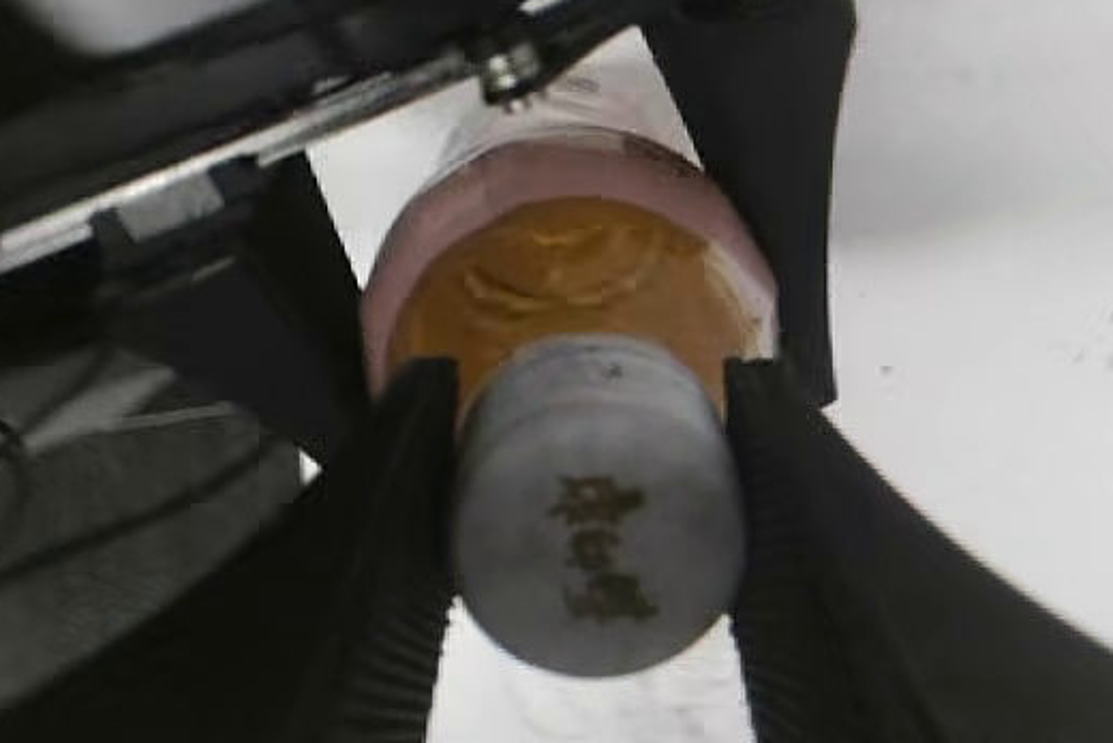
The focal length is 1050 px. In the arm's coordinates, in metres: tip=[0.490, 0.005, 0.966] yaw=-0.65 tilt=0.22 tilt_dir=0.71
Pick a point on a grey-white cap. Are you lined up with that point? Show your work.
Grey-white cap: pixel (600, 506)
Going straight down, the gripper lands at: (597, 443)
Gap right in the image ≈ -0.001 m
Gap up in the image ≈ 0.003 m
Image right, in the arm's axes = (cos(yaw), sin(yaw)) = (cos(-0.65), sin(-0.65)) = (0.796, -0.605)
Image up, in the arm's axes = (-sin(yaw), cos(yaw)) = (0.605, 0.796)
Move = gap right · image right + gap up · image up = -0.001 · (0.796, -0.605) + 0.003 · (0.605, 0.796) = (0.001, 0.003) m
New position = tip + move = (0.490, 0.005) + (0.001, 0.003) = (0.491, 0.008) m
Distance to move = √(0.001² + 0.003²) = 0.003 m
Lined up (within 0.02 m)? 0.003 < 0.02, so yes
